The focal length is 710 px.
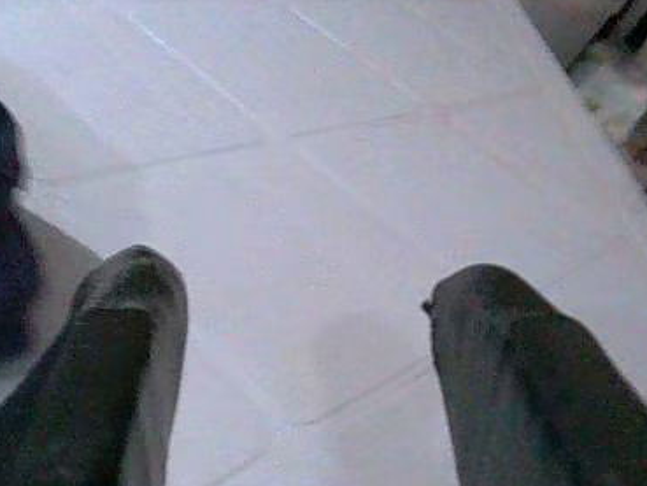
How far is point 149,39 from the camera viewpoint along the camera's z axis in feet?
1.082

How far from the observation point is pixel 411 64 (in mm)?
443

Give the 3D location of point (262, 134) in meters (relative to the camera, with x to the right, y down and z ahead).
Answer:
(-0.028, -0.048, 0.313)

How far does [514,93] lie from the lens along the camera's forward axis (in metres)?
0.483

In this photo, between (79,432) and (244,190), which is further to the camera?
(244,190)

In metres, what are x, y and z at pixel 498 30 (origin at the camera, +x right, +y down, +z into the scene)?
(0.132, -0.162, 0.567)

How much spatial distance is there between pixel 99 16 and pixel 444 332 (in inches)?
11.04

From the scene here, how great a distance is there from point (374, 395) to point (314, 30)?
0.842 feet

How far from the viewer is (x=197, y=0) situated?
1.250 feet

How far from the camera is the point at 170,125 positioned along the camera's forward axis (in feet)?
0.941

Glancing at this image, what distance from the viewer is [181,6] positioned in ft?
1.207

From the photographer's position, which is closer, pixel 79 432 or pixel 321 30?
pixel 79 432

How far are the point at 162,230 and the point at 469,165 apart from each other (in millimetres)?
193

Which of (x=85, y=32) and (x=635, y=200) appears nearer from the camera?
(x=85, y=32)

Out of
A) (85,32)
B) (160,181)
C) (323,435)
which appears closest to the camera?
(323,435)

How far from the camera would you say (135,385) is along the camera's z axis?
0.211ft

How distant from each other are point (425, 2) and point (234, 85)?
0.848 ft

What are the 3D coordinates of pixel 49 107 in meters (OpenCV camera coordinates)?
(-0.104, -0.051, 0.260)

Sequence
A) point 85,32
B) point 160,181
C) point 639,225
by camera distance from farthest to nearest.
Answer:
point 639,225 → point 85,32 → point 160,181

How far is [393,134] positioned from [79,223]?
0.189m

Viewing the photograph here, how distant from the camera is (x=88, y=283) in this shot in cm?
8.7

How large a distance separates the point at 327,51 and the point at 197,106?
0.402ft

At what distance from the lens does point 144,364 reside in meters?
0.067
